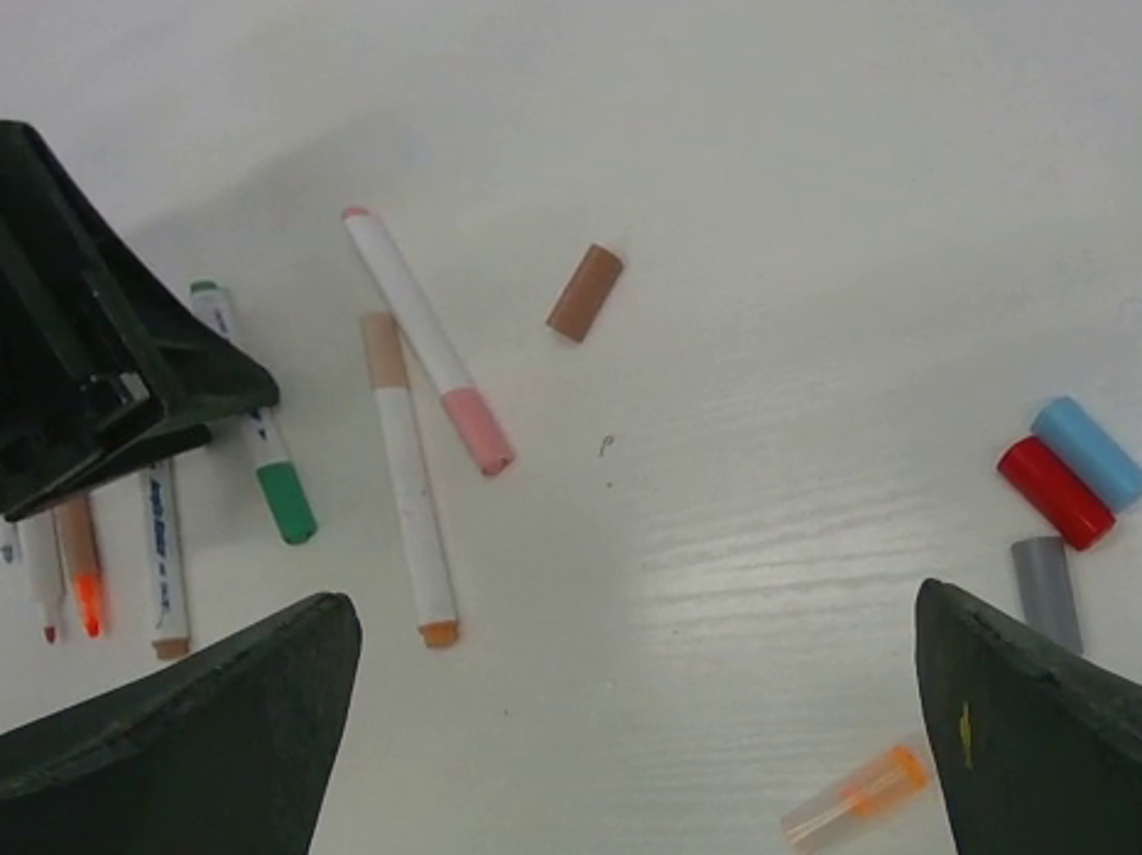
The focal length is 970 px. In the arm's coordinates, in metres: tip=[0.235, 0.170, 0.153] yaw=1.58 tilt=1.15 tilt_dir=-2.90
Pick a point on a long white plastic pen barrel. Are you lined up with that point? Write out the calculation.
Long white plastic pen barrel: pixel (484, 439)
Going straight down, the gripper lands at: (866, 653)
Gap right in the picture ≈ -0.120 m
Gap up in the picture ≈ 0.072 m
Picture right, in the arm's axes = (cos(yaw), sin(yaw)) = (cos(1.58), sin(1.58)) = (-0.009, 1.000)
Picture up, in the arm's axes = (-sin(yaw), cos(yaw)) = (-1.000, -0.009)
Move = gap right × picture right + gap up × picture up = -0.120 × (-0.009, 1.000) + 0.072 × (-1.000, -0.009) = (-0.071, -0.121) m
Target = tip + move = (0.235, 0.170) + (-0.071, -0.121) = (0.164, 0.049) m
Distance to move = √((-0.071)² + (-0.121)²) = 0.140 m
Lined up (within 0.02 m)? 0.140 ≥ 0.02, so no
